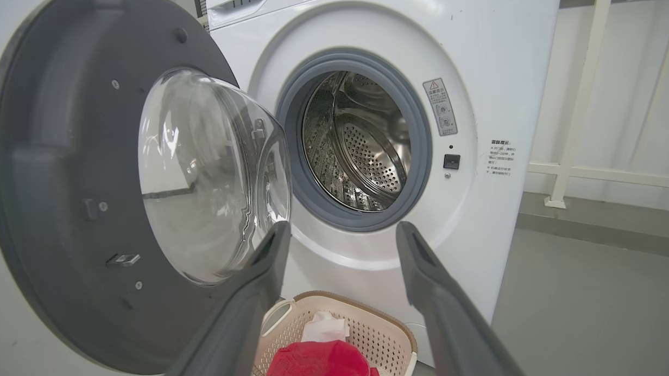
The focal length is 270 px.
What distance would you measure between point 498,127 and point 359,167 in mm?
566

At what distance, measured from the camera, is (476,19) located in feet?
1.05

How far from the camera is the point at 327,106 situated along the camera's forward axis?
829mm

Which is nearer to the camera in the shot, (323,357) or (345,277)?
(323,357)

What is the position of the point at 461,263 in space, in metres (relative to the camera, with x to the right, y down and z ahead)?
(0.203, 0.122, 0.419)

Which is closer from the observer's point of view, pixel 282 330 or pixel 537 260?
pixel 282 330

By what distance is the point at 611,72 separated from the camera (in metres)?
0.95

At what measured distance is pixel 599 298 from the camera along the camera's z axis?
2.280ft

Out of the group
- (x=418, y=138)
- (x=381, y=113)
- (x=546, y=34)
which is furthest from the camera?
(x=381, y=113)

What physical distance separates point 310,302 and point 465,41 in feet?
1.85

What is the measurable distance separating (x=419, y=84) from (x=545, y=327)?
0.68 metres

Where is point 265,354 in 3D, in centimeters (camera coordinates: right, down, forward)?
(-13.5, 32.4, 49.3)

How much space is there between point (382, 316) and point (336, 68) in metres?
0.48

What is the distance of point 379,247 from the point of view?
1.707ft

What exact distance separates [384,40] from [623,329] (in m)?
0.87

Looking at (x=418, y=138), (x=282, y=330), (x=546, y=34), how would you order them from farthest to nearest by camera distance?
(x=282, y=330) > (x=418, y=138) > (x=546, y=34)

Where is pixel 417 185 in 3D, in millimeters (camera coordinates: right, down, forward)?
(134, -3, 435)

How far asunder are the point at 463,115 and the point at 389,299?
366 millimetres

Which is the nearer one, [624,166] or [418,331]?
[418,331]

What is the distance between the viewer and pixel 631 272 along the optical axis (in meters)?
0.78

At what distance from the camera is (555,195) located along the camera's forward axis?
107.0 cm

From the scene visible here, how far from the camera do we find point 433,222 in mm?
442

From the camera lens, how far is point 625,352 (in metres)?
0.53
